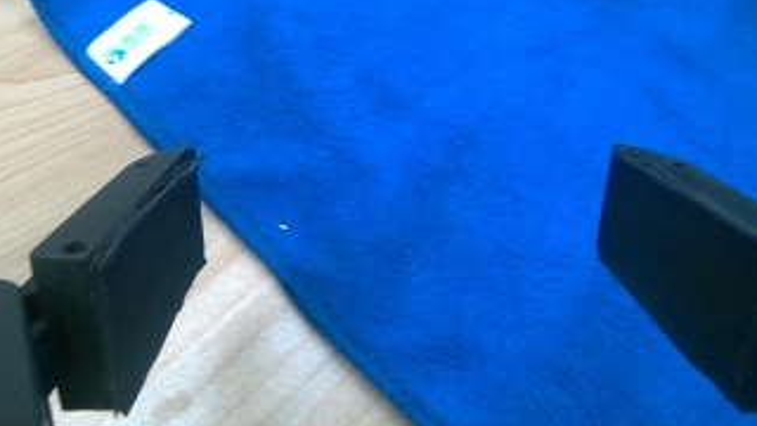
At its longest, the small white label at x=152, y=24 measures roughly 3.4 cm.
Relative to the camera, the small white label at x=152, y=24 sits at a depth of 19.0 cm.
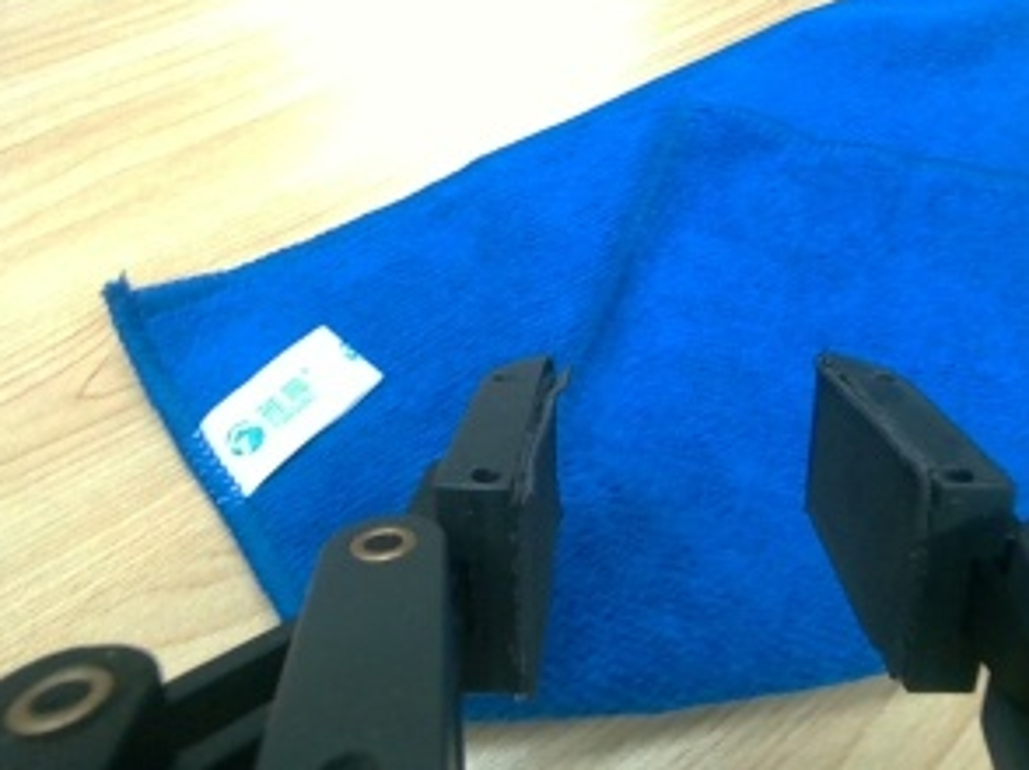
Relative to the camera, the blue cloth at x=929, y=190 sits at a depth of 20.6 cm.
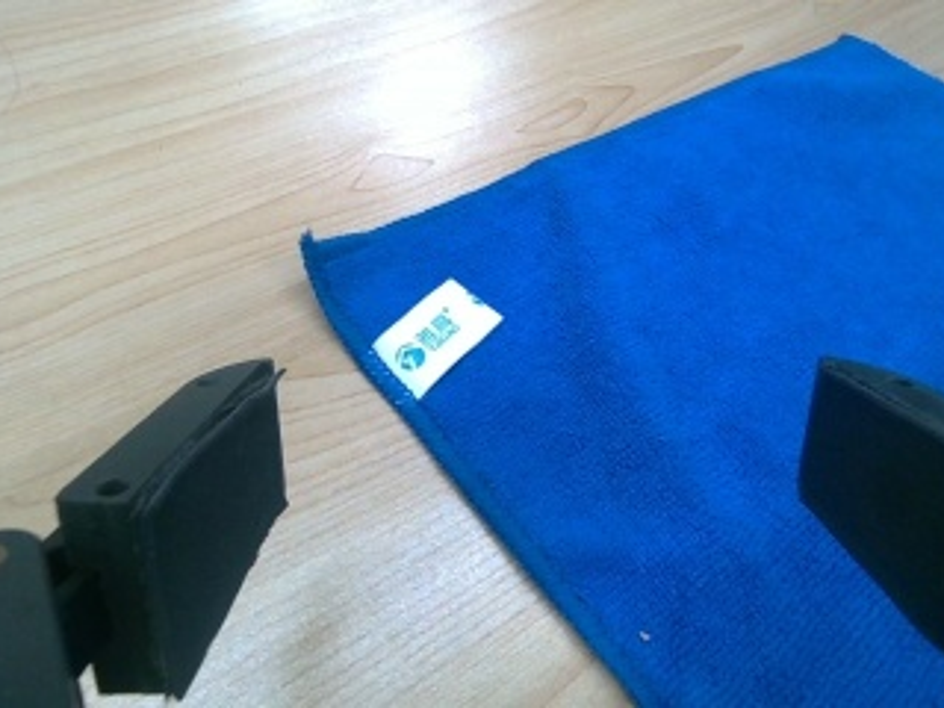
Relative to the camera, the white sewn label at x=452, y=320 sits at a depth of 18.4 cm.
